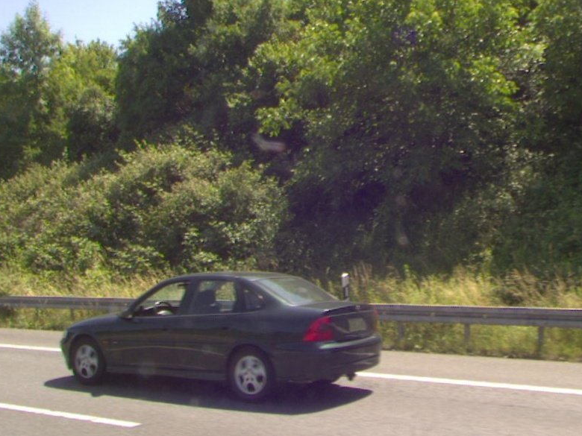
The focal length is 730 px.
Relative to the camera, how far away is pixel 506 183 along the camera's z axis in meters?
18.5

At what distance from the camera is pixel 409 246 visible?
18750 millimetres

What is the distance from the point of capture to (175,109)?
100 ft

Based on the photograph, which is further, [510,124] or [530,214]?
[510,124]

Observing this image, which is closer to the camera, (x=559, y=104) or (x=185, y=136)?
(x=559, y=104)

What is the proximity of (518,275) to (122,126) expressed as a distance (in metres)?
21.2

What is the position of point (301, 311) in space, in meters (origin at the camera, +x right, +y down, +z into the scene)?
(0.13, 0.98, 7.89)

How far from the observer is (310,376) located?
301 inches

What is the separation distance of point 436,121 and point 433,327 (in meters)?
6.25

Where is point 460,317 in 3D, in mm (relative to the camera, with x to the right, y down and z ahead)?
(3032, 1708, 12800)

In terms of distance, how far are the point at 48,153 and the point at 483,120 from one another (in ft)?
74.3

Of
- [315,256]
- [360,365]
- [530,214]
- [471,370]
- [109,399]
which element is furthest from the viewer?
[315,256]

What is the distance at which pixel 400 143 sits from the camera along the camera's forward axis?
18.9 metres

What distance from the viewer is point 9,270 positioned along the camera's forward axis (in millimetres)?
23457

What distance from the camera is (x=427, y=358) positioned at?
38.9 feet

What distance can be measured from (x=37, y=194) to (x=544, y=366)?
80.5ft

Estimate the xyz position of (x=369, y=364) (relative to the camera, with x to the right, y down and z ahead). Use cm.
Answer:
(86, 152, 781)

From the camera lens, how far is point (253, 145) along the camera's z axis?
83.8 feet

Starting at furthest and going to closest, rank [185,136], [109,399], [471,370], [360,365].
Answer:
[185,136], [471,370], [109,399], [360,365]

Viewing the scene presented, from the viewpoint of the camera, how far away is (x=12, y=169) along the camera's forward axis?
36248 mm

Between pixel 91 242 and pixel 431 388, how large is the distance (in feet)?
50.8

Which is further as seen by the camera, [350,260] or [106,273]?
[106,273]

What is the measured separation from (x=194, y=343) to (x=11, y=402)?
6.88 feet
